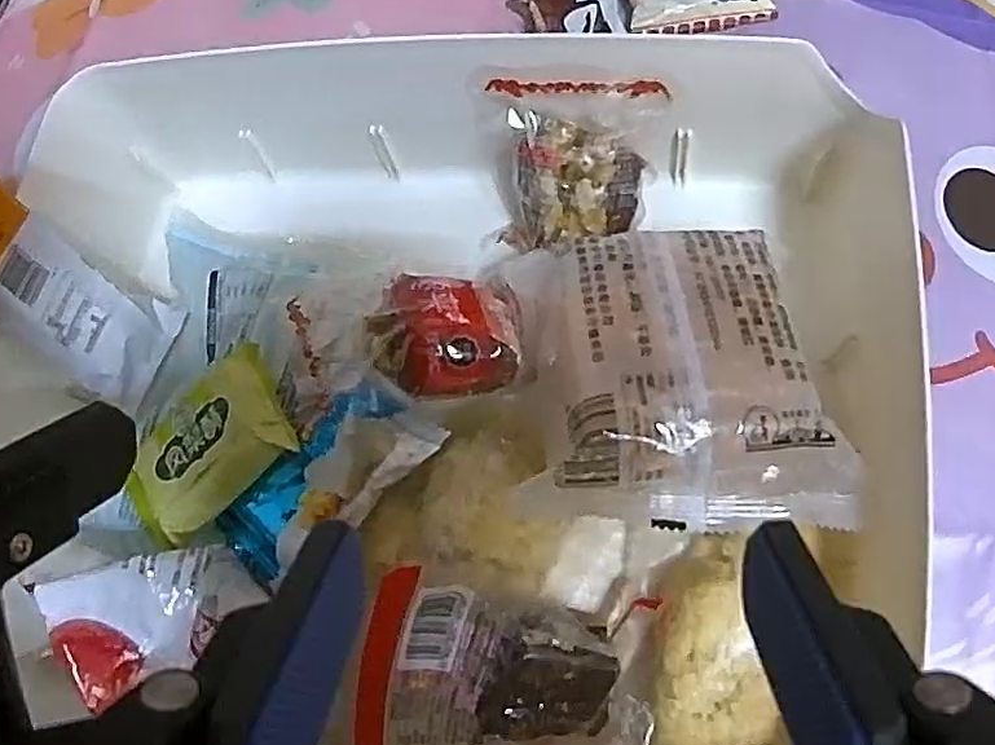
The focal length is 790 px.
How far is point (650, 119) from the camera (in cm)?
27.5
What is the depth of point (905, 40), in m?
0.335
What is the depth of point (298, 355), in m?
0.266
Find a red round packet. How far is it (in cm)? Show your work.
Location: (447, 331)
Edges: (366, 334), (516, 343)
Apparent span = √((516 - 366)² + (343 - 334)²) = 150 px
Actual span ≈ 4.9 cm
Distance = focal length · actual span / apparent span = 790 · 4.9 / 150 = 25.8 cm
